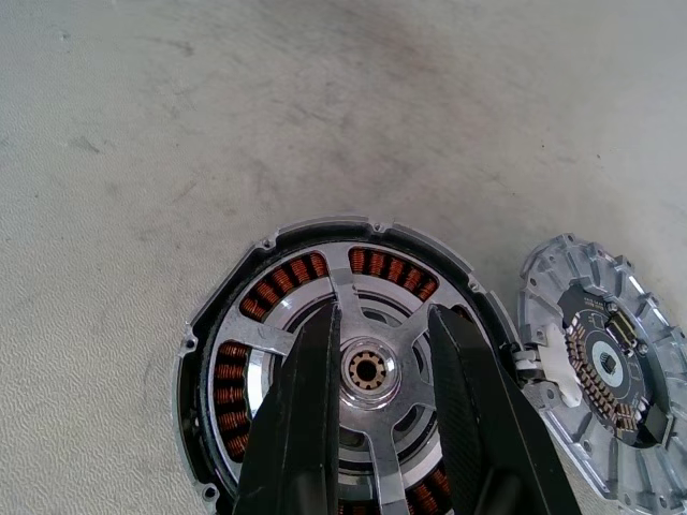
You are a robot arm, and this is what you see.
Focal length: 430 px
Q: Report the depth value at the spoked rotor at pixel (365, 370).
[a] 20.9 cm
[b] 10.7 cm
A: b
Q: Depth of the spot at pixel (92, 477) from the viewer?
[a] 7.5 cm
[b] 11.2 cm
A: b
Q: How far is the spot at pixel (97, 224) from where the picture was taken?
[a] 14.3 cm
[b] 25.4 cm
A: a
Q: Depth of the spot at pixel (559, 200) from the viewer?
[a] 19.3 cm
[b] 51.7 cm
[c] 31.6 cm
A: a
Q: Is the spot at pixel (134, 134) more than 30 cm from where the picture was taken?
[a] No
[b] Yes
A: a
